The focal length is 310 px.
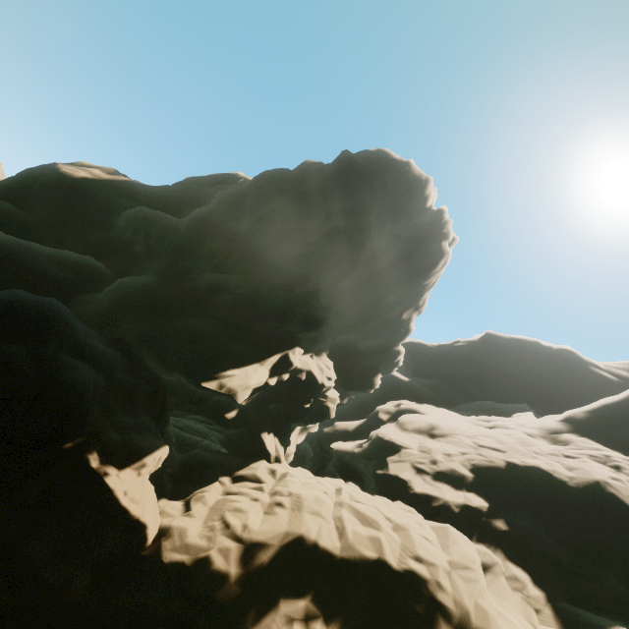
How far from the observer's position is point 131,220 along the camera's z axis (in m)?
23.9

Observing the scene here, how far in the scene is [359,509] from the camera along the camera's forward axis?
12727mm

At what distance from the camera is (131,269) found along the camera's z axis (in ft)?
69.7

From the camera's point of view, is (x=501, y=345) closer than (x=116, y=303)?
No

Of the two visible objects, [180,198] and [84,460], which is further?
[180,198]

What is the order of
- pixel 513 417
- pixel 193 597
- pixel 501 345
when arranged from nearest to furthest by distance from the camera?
pixel 193 597 < pixel 513 417 < pixel 501 345

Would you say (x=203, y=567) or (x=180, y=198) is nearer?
(x=203, y=567)

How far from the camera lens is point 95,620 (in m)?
9.21

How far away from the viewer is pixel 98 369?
1170 centimetres

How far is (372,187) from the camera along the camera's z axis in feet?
74.5

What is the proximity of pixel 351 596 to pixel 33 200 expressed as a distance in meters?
37.5

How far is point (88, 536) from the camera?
9.77 metres

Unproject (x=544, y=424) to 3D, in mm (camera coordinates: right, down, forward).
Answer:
(17771, 8450, 24250)

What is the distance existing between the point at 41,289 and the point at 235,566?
15.1m

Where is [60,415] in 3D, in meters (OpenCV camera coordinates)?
(-7.57, 3.00, 9.38)

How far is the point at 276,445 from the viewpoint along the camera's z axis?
16516 millimetres

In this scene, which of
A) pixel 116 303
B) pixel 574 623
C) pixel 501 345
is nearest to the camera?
pixel 574 623

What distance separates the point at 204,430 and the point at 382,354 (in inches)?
746

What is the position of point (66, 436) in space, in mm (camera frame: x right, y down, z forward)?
(-7453, 3675, 9445)

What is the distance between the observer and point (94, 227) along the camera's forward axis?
25.6 metres

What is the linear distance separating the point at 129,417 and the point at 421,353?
4886 cm

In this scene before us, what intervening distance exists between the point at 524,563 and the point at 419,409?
1513 centimetres

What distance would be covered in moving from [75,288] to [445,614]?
20.9 m
